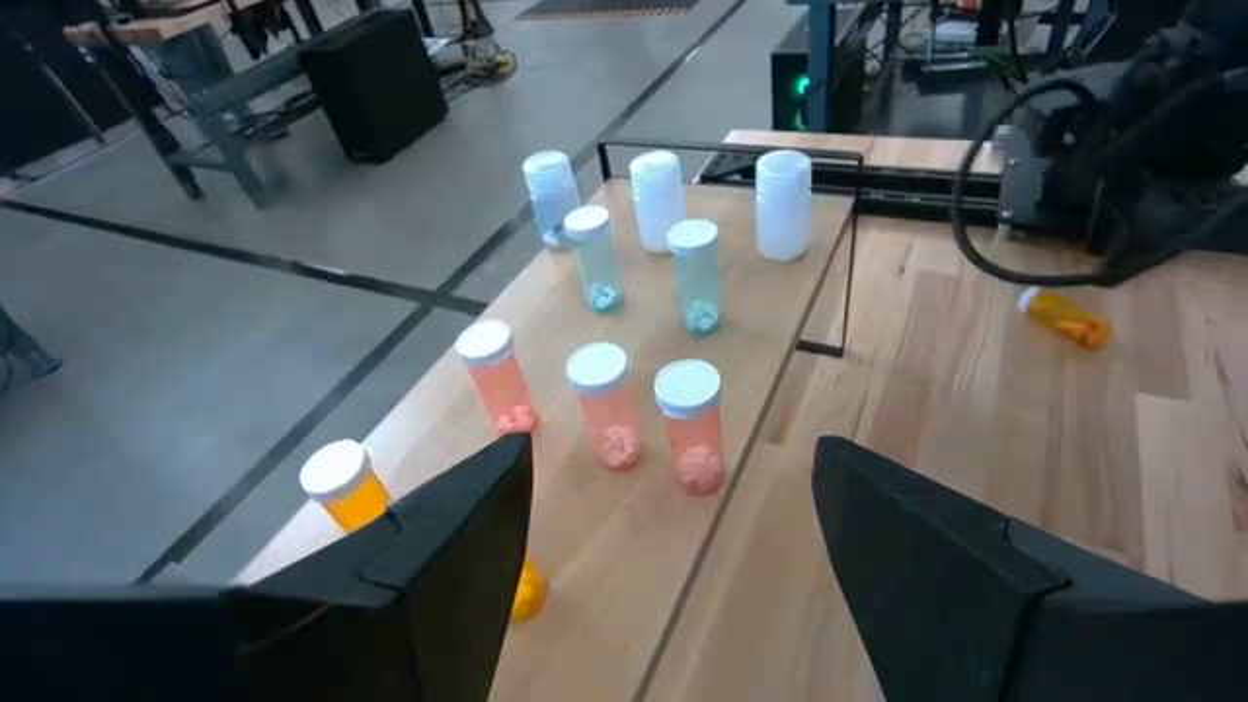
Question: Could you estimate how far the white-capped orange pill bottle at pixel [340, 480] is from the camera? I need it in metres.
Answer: ~0.25 m

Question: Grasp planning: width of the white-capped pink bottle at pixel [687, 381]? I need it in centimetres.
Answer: ~2 cm

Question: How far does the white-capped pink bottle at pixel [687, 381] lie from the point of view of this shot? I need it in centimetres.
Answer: ~25 cm

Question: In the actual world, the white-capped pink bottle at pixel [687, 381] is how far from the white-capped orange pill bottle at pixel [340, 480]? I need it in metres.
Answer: ~0.14 m

